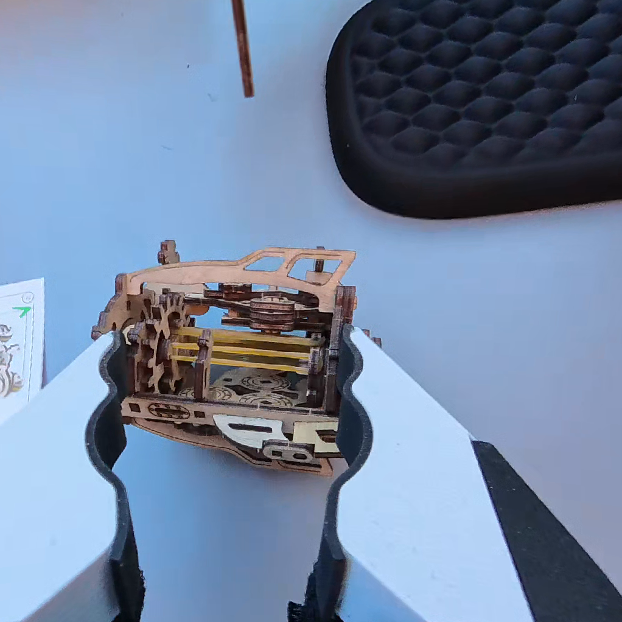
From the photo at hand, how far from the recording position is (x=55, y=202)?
25.5cm

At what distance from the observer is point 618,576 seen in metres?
0.18

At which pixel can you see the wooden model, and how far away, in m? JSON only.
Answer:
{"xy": [234, 355], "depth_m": 0.164}

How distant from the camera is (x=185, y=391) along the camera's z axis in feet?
0.54

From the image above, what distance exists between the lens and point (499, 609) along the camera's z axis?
0.209 ft

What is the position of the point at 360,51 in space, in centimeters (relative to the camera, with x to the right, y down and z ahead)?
(1.9, -12.1, 26.1)

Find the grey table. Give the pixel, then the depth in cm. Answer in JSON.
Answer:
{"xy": [31, 96], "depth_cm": 28.5}

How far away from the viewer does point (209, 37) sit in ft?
0.97

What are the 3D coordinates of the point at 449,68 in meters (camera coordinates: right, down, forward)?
(0.058, -0.108, 0.256)

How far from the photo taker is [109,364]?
11.0 cm

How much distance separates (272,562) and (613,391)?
15.0 cm

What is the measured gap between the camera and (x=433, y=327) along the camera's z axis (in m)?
0.22

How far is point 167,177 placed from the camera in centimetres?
25.9
